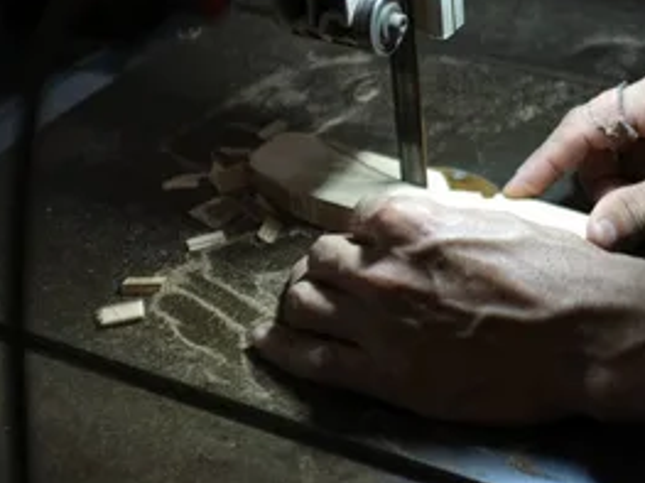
The wooden block being cut is at a depth of 961 mm.
